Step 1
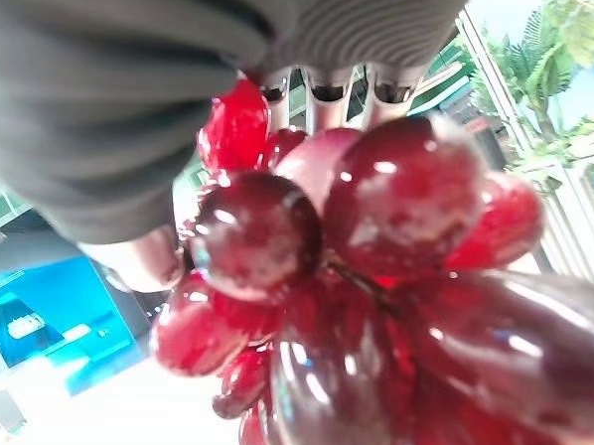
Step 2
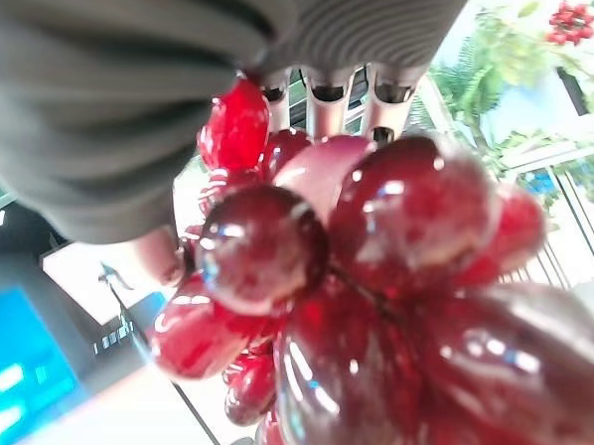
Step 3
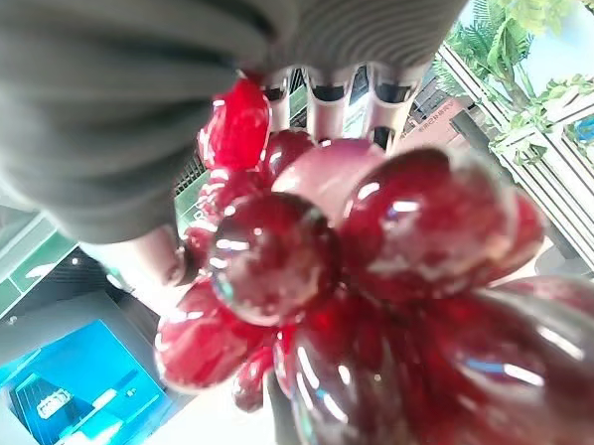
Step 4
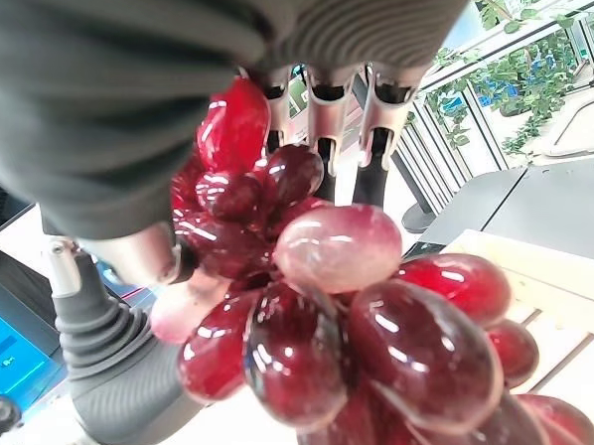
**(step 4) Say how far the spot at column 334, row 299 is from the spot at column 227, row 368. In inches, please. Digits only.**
1.4

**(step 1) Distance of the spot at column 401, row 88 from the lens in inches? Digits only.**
4.2

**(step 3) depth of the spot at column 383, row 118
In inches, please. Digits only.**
5.2

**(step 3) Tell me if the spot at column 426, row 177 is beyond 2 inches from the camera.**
Yes.

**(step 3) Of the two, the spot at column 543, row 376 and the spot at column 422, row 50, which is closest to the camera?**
spot at column 543, row 376

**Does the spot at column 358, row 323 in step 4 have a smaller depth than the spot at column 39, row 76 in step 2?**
No.

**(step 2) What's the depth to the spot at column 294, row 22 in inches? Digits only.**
2.4

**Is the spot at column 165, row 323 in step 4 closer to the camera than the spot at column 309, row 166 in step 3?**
No.

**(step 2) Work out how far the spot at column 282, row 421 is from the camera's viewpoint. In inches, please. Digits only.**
2.6

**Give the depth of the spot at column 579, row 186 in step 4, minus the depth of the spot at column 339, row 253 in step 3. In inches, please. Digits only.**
21.1

